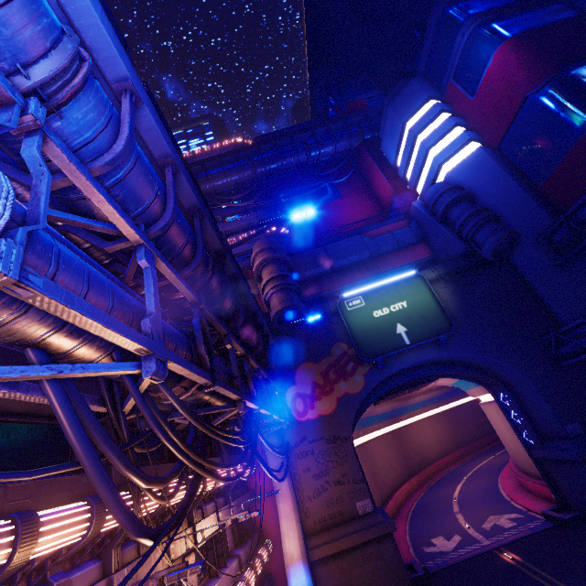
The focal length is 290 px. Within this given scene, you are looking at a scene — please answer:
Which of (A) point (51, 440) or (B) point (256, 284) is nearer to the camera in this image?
(A) point (51, 440)

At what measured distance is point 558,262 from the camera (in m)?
21.7

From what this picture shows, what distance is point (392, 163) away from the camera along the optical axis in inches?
1497

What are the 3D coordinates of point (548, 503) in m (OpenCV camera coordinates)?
(19.75, 16.22, 22.61)

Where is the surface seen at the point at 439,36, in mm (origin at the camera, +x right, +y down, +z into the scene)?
(14439, -25393, 28969)

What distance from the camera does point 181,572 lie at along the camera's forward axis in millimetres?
5539

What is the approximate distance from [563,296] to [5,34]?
97.0 feet

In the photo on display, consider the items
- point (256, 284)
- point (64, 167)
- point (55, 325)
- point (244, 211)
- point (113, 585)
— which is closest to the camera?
point (55, 325)

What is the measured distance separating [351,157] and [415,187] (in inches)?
630

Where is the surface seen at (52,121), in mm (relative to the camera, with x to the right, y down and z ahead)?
(-3129, -2235, 3814)

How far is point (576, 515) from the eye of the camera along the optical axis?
18859 mm

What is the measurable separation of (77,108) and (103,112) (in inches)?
17.4

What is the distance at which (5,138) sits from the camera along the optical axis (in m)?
3.80

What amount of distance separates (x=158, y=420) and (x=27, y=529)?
9.67 ft

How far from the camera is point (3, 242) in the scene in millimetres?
2342

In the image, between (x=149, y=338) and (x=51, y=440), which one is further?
(x=51, y=440)

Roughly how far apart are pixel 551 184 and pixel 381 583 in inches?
1156

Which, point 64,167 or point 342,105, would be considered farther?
point 342,105

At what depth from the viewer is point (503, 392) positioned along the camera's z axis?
23578mm

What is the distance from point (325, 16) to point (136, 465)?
7162 centimetres

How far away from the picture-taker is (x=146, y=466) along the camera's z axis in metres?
10.2

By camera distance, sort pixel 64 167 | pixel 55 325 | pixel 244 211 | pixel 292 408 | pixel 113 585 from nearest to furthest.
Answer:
pixel 55 325, pixel 64 167, pixel 113 585, pixel 292 408, pixel 244 211

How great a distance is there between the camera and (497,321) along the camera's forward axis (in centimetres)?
2250
